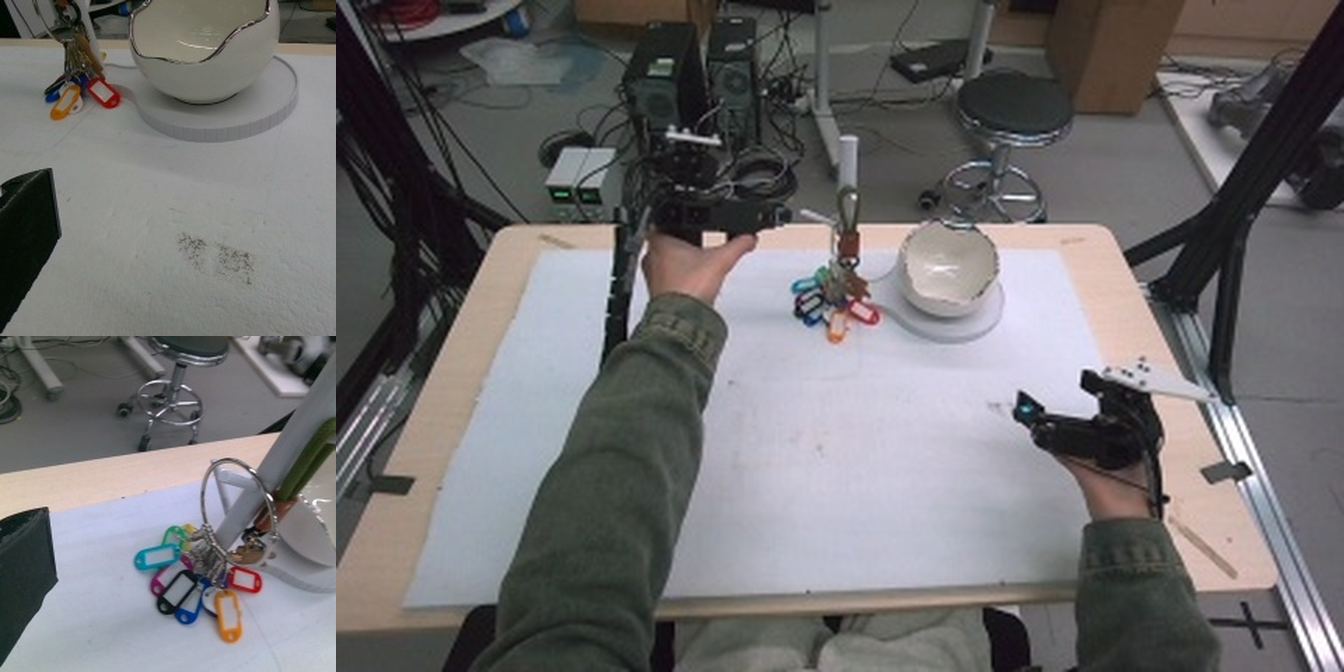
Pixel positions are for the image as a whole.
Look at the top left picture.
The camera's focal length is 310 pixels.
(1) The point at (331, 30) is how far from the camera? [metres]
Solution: around 1.874 m
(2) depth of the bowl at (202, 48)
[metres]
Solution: around 0.321 m
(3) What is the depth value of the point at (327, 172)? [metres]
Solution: around 0.227 m
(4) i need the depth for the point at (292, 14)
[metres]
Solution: around 2.147 m
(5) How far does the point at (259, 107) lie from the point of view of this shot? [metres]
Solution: around 0.278 m
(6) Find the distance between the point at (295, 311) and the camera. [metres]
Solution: around 0.161 m
